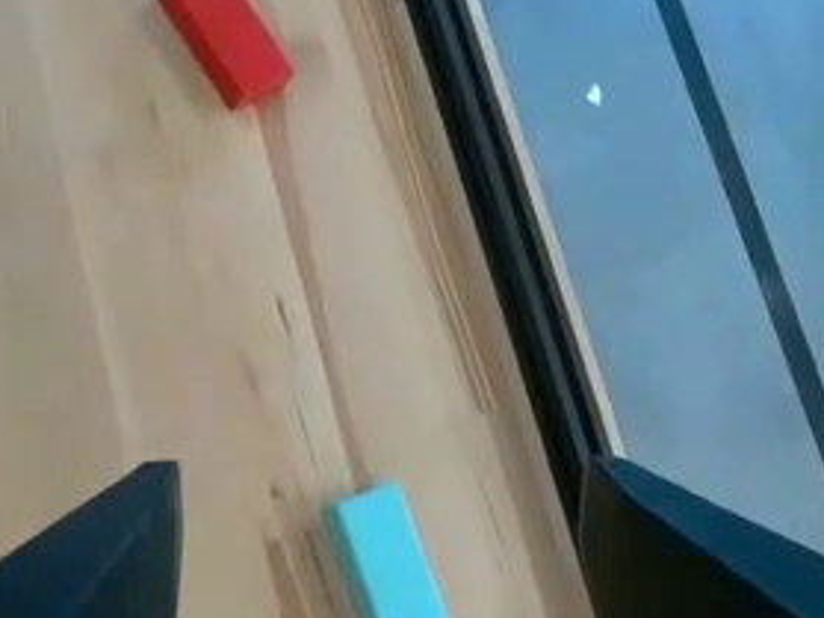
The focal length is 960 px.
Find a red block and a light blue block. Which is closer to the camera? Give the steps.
Red block: at (222, 34), depth ≈ 40.3 cm
Light blue block: at (379, 572), depth ≈ 36.2 cm
Depths: 36.2 < 40.3
Closer: light blue block
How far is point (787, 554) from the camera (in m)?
0.079
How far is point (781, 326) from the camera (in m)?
1.805
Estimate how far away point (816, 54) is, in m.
2.093
